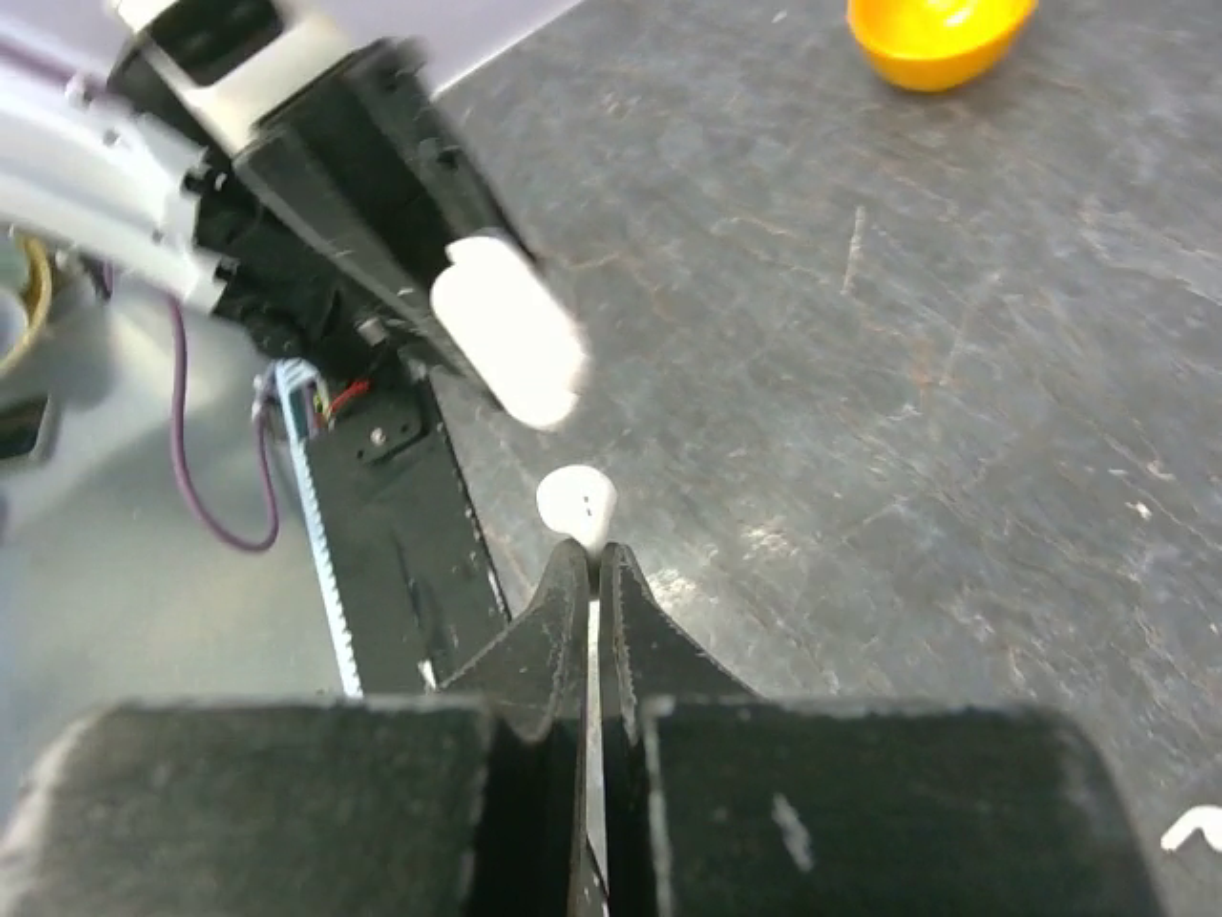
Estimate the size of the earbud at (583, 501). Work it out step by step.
True span ~ 1.5 cm
Edges: (559, 533), (604, 474)
Span in the image = sqrt((604 - 559)**2 + (533 - 474)**2) = 74 px
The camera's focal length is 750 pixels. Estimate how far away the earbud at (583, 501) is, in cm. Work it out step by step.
Distance = focal length * true span / span in the image = 750 * 1.5 / 74 = 15.2 cm
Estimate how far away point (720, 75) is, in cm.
58.9
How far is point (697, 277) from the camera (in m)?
0.532
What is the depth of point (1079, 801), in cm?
3.2
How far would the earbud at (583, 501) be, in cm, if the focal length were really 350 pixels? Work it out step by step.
Distance = focal length * true span / span in the image = 350 * 1.5 / 74 = 7.1 cm
